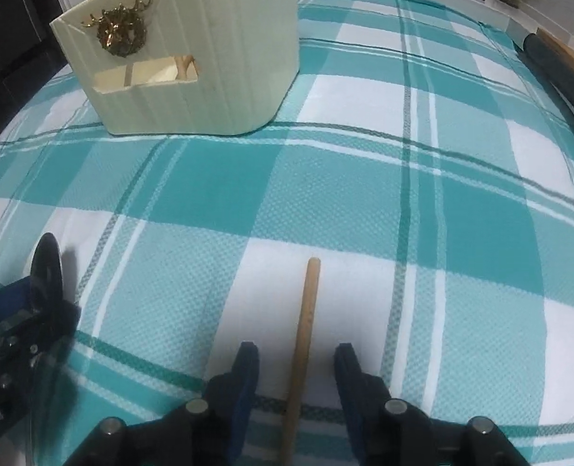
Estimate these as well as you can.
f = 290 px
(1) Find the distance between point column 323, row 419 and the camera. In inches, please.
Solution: approximately 4.1 inches
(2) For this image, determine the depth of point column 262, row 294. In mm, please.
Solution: approximately 135 millimetres
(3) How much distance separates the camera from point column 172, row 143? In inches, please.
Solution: approximately 7.7 inches
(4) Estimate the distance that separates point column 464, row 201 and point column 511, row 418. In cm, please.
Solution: approximately 13.0 centimetres
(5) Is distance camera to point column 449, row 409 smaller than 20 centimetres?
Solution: yes
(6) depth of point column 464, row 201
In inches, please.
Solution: approximately 6.2 inches
